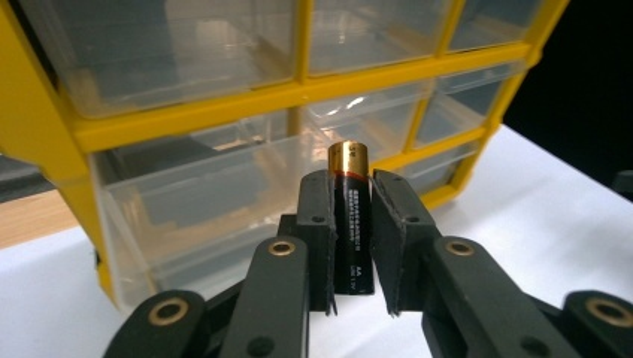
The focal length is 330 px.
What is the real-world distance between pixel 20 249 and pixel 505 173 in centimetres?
62.5

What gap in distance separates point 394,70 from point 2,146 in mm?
215

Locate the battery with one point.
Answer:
(351,217)

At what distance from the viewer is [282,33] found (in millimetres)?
176

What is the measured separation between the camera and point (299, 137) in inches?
7.83

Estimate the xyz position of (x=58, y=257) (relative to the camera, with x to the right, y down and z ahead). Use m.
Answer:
(-0.264, 0.080, 0.328)

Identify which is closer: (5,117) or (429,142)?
(5,117)

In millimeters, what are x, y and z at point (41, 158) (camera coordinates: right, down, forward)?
(-118, -9, 137)

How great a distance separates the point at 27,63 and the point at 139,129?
0.05 m

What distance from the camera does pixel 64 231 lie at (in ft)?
1.15

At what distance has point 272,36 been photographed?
17.3 centimetres

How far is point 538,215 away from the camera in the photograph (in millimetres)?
440

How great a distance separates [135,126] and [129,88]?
17mm

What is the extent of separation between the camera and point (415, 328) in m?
0.31

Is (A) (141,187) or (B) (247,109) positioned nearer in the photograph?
(A) (141,187)

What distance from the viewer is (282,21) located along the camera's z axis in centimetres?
17.2

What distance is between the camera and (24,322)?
0.28 metres

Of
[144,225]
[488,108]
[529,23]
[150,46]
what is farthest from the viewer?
[488,108]
